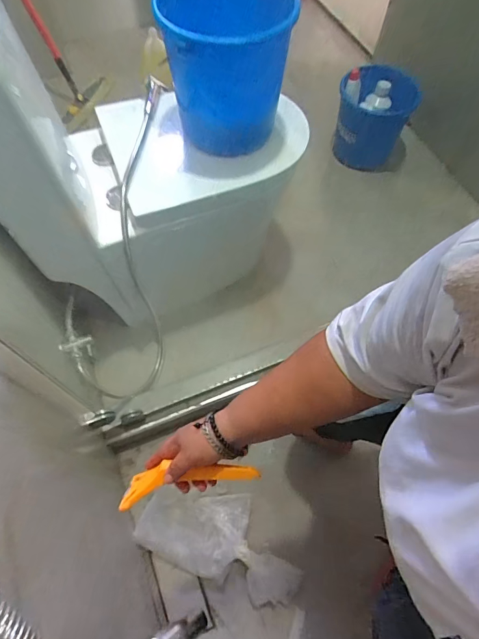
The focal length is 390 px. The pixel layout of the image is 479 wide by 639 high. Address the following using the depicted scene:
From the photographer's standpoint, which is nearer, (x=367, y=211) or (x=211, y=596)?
(x=211, y=596)

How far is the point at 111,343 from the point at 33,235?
0.456m

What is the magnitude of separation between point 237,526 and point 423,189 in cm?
120.7

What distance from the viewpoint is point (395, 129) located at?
4.280ft

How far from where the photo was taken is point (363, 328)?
1.236ft

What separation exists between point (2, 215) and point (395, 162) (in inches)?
49.49

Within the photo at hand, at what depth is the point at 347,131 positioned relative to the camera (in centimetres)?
125.2

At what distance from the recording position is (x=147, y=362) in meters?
1.191

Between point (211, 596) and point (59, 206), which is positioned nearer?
point (59, 206)

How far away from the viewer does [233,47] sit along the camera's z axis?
684mm

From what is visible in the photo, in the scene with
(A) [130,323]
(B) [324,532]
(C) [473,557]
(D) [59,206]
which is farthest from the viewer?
(A) [130,323]

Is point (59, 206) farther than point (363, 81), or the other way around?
point (363, 81)

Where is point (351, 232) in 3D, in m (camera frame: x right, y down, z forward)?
(0.380, -0.296, 1.339)

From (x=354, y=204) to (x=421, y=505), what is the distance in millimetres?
1277

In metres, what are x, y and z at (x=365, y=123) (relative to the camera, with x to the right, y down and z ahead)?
(0.399, -0.619, 1.246)

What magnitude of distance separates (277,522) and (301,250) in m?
0.743

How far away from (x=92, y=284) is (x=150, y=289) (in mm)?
164

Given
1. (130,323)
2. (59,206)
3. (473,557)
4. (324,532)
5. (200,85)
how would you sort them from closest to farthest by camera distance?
(473,557), (59,206), (200,85), (324,532), (130,323)

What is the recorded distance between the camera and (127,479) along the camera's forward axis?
39.36 inches

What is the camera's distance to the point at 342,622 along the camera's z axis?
0.864 meters

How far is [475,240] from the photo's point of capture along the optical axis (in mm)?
234

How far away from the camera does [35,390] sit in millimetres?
635

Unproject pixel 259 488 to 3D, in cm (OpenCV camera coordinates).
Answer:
(4.7, 40.8, 95.4)
